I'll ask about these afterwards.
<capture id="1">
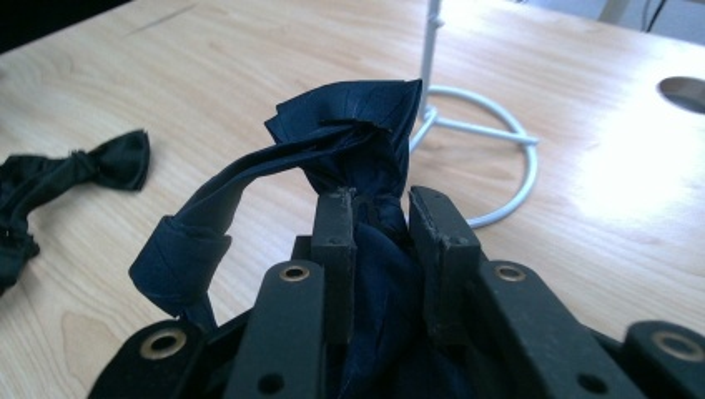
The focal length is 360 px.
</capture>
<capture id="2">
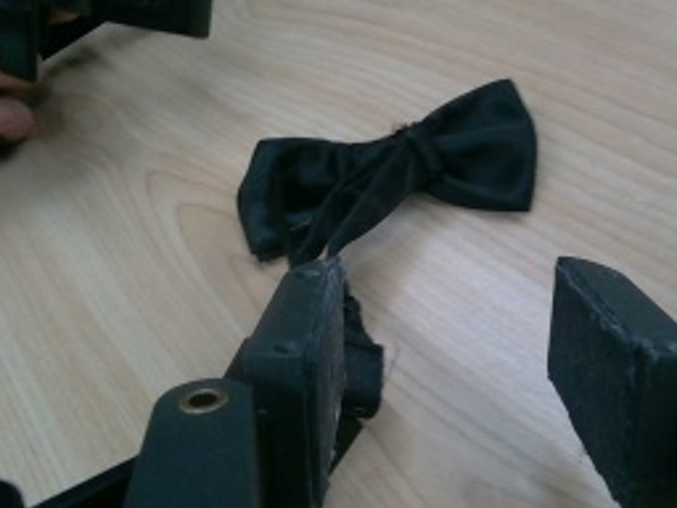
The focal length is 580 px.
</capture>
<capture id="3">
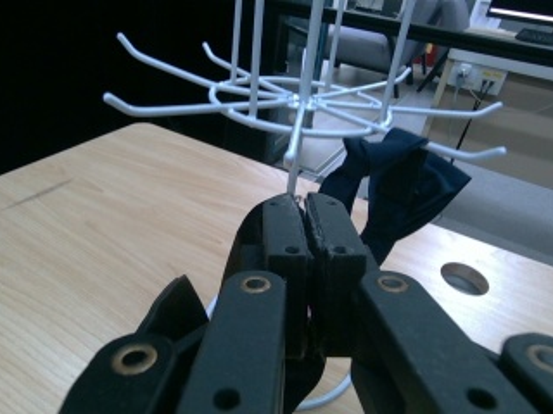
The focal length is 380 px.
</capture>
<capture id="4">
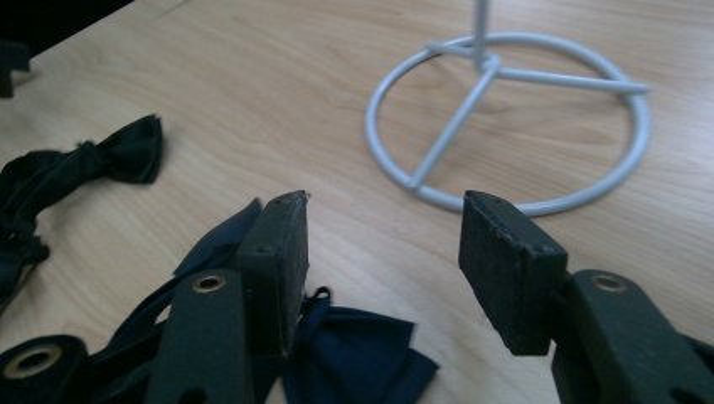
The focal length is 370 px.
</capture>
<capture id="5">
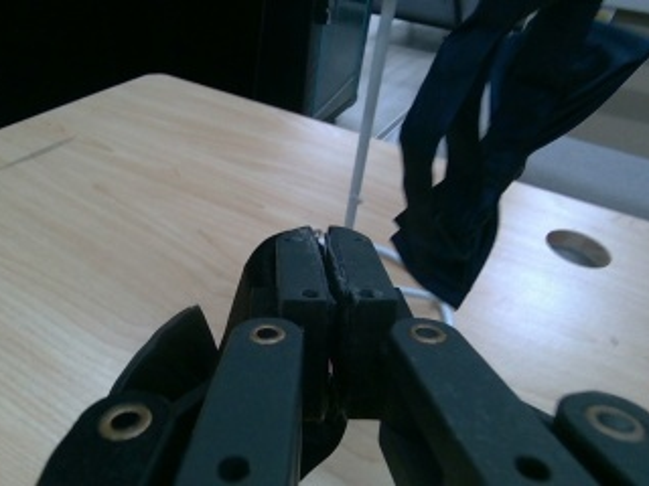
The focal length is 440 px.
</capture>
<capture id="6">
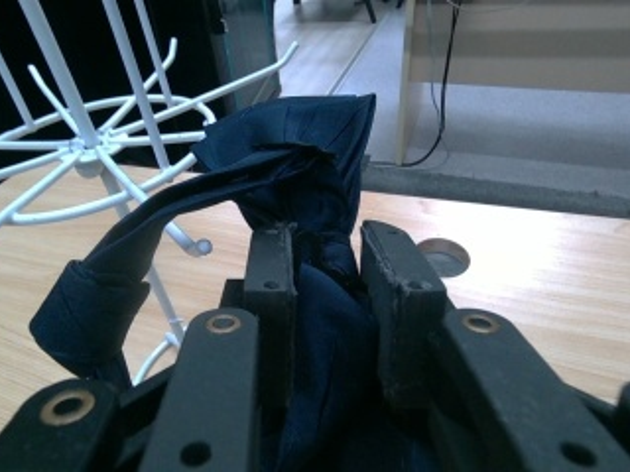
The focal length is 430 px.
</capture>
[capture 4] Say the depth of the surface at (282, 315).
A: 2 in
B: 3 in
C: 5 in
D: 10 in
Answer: B: 3 in
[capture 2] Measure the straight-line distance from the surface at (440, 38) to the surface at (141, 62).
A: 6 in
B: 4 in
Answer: A: 6 in
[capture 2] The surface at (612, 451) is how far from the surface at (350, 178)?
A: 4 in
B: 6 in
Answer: A: 4 in
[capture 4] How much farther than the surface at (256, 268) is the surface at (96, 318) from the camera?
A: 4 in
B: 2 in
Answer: A: 4 in
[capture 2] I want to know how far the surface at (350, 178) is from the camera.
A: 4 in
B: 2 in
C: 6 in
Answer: C: 6 in
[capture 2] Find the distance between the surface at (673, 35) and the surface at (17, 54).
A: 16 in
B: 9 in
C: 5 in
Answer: B: 9 in
